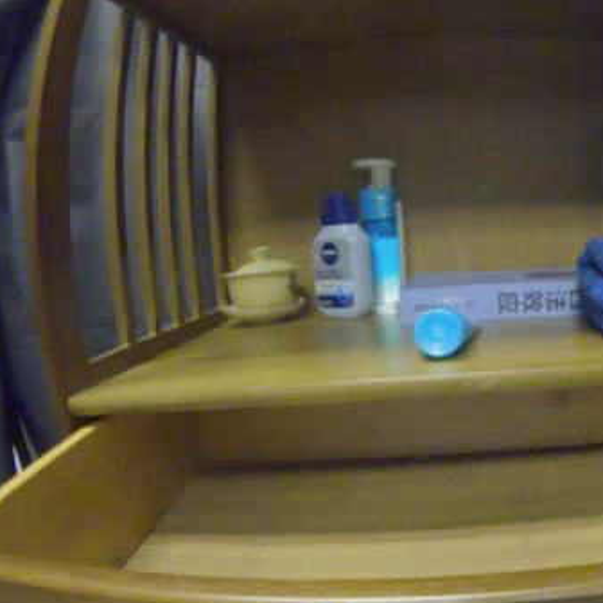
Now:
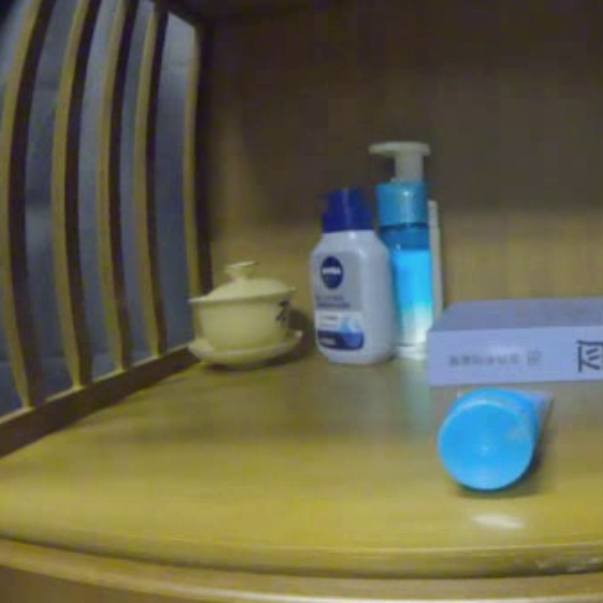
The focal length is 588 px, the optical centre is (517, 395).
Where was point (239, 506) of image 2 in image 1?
[303, 373]
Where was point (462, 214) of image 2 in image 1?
[422, 210]
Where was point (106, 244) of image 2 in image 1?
[169, 232]
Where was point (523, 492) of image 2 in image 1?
[460, 357]
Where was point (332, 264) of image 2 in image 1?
[329, 248]
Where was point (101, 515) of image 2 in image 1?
[217, 384]
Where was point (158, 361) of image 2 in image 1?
[200, 319]
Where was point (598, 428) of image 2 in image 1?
[505, 337]
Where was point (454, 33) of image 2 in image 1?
[413, 71]
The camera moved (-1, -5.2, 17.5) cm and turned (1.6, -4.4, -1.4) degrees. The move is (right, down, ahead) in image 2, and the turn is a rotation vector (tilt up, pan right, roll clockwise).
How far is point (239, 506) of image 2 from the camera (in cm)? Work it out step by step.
Match in image 1: (303, 373)
Lens distortion: too large to triangulate
Depth ~ 18.1 cm
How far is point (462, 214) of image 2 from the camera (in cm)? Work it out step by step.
Match in image 1: (422, 210)
Lens distortion: too large to triangulate
Depth ~ 46.4 cm
